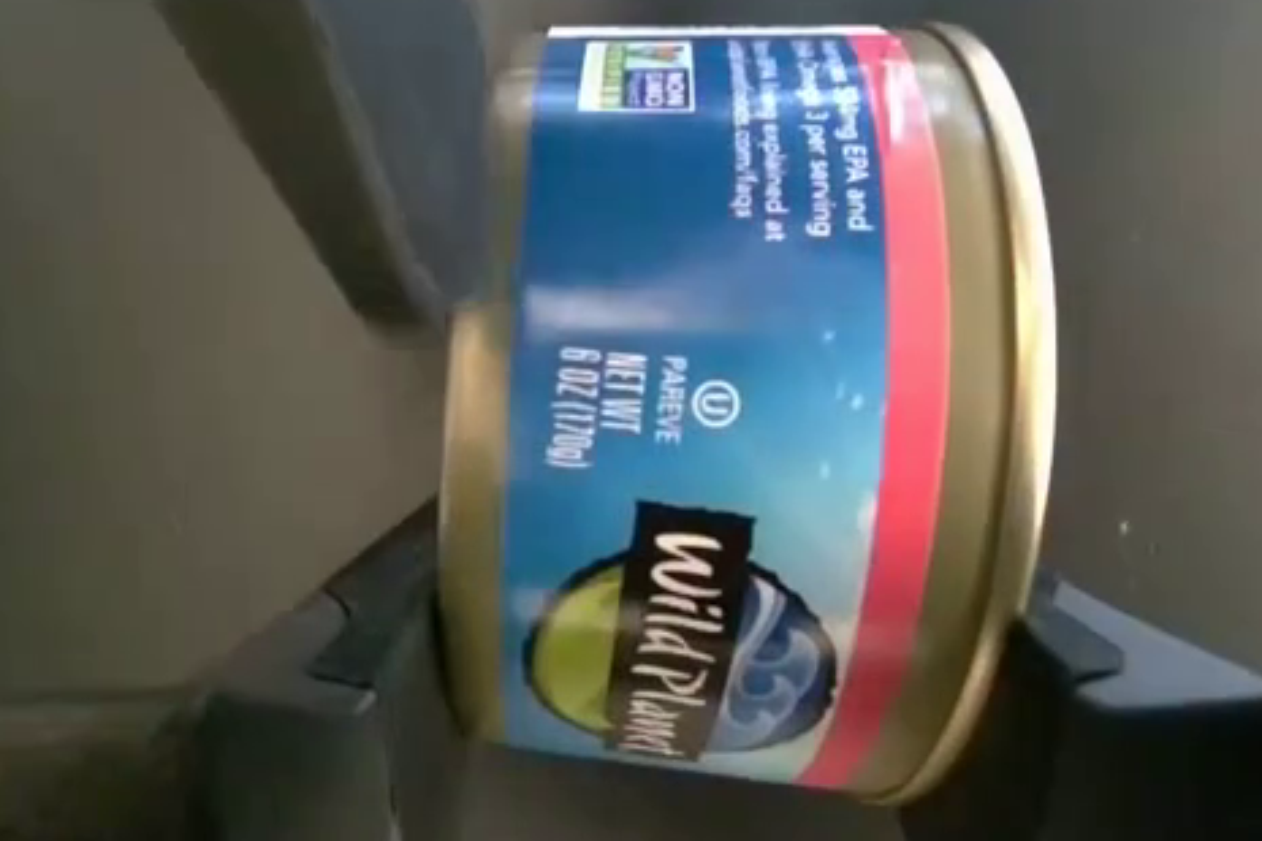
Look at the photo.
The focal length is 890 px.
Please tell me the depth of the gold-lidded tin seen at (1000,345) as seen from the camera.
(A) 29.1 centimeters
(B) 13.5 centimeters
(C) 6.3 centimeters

C

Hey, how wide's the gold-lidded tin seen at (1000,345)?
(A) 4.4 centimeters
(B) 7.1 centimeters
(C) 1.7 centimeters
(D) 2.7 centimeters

A

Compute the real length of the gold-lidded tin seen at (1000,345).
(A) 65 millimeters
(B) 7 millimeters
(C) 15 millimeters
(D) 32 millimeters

A

